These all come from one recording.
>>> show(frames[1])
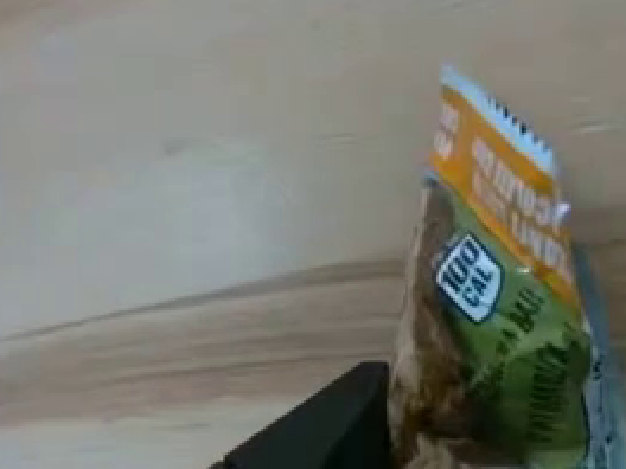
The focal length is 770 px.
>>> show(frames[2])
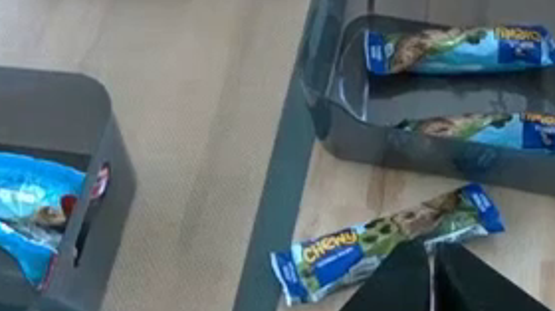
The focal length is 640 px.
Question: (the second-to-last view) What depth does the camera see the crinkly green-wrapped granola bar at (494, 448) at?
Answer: about 9.1 cm

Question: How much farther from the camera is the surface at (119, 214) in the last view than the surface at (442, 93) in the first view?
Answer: 29.6 cm

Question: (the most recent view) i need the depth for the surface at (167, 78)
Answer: about 45.4 cm

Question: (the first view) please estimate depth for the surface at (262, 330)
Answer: about 12.6 cm

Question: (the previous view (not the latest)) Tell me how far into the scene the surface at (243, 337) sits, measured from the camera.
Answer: about 12.8 cm

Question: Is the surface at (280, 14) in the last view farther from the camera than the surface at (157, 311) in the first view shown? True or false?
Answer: true

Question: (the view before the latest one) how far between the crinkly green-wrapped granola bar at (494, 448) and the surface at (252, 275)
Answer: about 4.9 cm

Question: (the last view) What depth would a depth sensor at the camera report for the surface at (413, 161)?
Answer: about 39.3 cm

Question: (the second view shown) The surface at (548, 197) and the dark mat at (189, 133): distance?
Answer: about 23.4 cm

